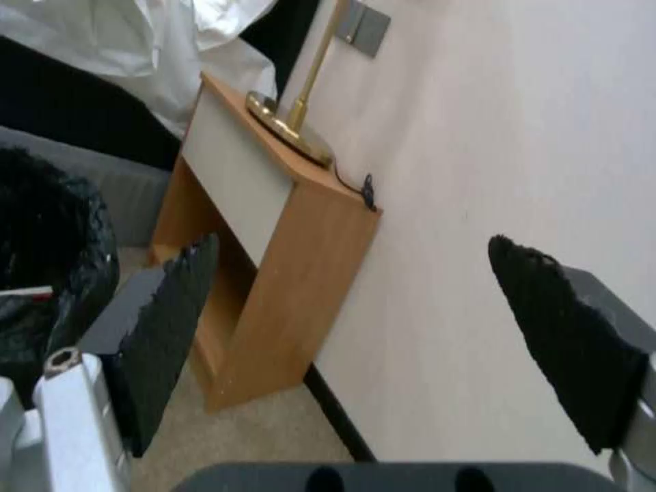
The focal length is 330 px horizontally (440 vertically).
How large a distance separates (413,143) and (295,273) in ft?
1.269

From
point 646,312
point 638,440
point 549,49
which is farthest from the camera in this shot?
point 549,49

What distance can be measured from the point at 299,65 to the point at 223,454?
0.875 metres

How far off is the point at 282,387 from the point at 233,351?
0.238 metres

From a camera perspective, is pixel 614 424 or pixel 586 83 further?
pixel 586 83

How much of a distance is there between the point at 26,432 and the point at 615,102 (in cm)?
80.9

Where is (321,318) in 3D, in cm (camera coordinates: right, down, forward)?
(-1.8, 13.9, 86.8)

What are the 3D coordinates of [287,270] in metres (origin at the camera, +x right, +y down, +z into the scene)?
(-0.085, 0.036, 0.688)

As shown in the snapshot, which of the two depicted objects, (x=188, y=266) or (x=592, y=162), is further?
(x=592, y=162)

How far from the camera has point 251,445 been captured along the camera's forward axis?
2.368ft

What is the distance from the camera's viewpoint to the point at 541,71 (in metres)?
0.667

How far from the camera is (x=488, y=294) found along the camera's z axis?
69.6cm

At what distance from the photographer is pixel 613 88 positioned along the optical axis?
59.4 cm

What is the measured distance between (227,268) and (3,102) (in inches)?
22.25

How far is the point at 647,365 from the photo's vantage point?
0.233 ft

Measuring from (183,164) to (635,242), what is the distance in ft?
3.120

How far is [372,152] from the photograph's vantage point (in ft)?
2.946

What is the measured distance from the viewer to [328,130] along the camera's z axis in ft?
3.263

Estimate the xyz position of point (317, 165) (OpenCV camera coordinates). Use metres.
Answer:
(-0.025, -0.141, 0.758)

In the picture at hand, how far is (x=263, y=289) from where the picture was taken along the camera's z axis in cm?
66.3

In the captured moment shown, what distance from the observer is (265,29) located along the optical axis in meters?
1.030

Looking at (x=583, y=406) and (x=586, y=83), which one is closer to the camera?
(x=583, y=406)

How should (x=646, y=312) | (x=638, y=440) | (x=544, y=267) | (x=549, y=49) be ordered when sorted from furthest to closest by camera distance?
1. (x=549, y=49)
2. (x=646, y=312)
3. (x=544, y=267)
4. (x=638, y=440)
